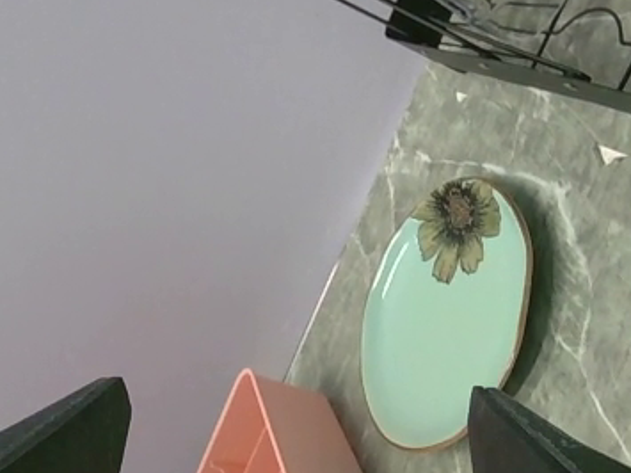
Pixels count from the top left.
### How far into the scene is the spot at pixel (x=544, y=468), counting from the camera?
Measured from the camera, the spot at pixel (x=544, y=468) is 0.096 m away.

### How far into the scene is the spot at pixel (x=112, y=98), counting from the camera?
Measured from the camera, the spot at pixel (x=112, y=98) is 0.616 m away.

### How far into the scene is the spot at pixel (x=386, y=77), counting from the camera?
Measured from the camera, the spot at pixel (x=386, y=77) is 0.680 m away.

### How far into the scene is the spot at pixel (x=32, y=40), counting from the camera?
Measured from the camera, the spot at pixel (x=32, y=40) is 0.583 m away.

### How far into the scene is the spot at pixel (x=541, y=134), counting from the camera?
Measured from the camera, the spot at pixel (x=541, y=134) is 0.479 m away.

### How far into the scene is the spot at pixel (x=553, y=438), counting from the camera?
Measured from the camera, the spot at pixel (x=553, y=438) is 0.107 m away.

